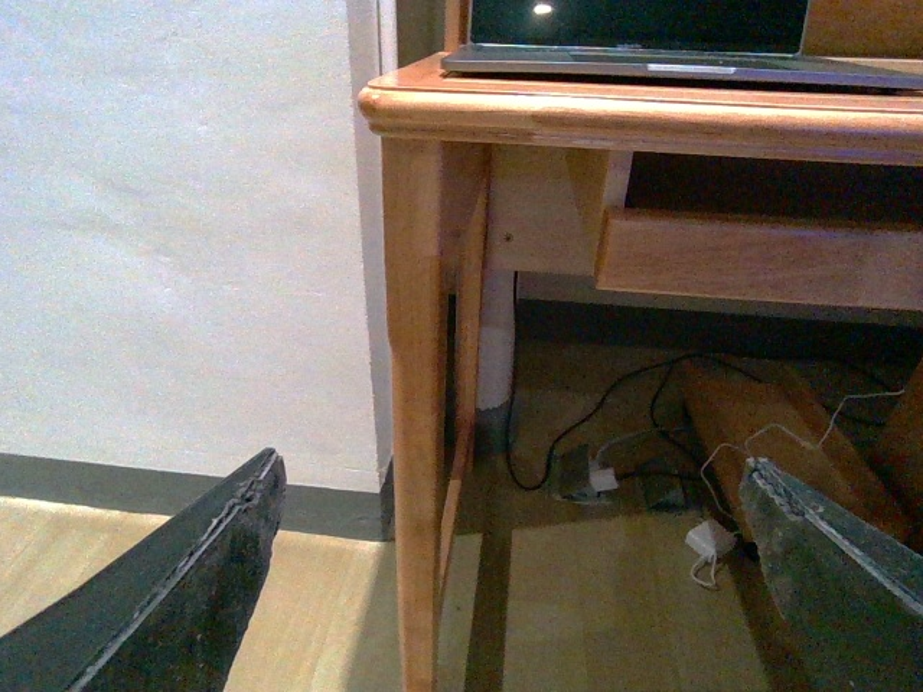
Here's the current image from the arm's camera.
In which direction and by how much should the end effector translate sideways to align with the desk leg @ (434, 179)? 24 mm left or so.
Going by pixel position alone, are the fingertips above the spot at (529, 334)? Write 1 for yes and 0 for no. 0.
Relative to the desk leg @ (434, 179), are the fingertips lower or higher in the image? The fingertips are lower in the image.
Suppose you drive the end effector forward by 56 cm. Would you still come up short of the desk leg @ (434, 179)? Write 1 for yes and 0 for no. 0
